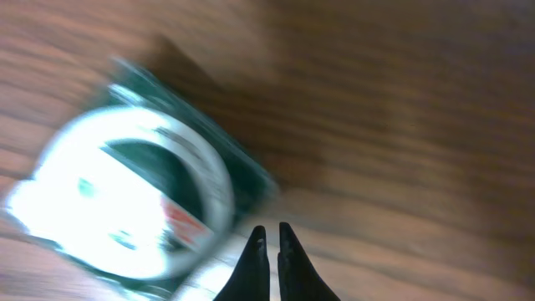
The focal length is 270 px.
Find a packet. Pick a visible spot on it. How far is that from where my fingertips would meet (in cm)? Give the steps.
Where the fingertips would meet: at (264, 248), depth ≈ 9.5 cm
Packet: at (140, 191), depth ≈ 9.3 cm
Ahead = object depth - fingertip depth = 9.3 - 9.5 = -0.2 cm
Right of the fingertips ≈ -4.3 cm
Down from the fingertips ≈ -2.0 cm
Distance = √(ahead² + right² + down²) = √((-0.2)² + (-4.3)² + (-2.0)²) = 4.7 cm
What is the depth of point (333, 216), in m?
0.120
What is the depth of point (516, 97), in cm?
12.2
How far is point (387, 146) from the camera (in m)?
0.119
